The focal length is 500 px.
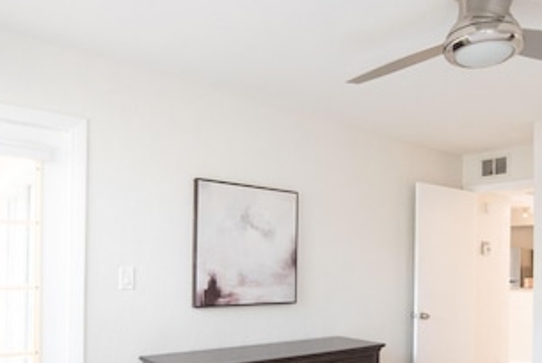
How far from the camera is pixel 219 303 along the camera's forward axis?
2.98 m

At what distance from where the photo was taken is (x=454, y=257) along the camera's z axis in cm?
415

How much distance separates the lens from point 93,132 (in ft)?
9.00

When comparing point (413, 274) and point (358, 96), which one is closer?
point (358, 96)

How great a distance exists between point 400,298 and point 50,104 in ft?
9.29

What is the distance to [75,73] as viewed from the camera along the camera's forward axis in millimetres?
2737

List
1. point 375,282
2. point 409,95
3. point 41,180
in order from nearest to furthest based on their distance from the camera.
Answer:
point 41,180 → point 409,95 → point 375,282

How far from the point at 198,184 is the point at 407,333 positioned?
221cm

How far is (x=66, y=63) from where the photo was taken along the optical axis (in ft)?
8.94

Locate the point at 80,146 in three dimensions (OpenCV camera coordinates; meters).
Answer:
(-0.95, -0.15, 2.68)

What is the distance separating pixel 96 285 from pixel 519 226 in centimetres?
693

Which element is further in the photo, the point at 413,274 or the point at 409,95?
the point at 413,274

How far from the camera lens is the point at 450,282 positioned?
4085mm

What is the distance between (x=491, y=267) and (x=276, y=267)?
2517mm

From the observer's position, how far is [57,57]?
2705 mm

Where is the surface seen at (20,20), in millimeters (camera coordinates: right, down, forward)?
(-1099, -688, 2470)

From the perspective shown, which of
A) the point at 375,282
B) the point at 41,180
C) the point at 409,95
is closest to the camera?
the point at 41,180

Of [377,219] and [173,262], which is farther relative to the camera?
[377,219]

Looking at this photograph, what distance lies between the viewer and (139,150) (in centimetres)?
287

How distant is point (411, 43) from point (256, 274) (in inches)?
64.2

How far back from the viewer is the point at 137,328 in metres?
2.72

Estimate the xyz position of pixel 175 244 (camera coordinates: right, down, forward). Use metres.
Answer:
(-0.54, 0.38, 2.91)

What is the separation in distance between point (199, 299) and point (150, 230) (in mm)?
492
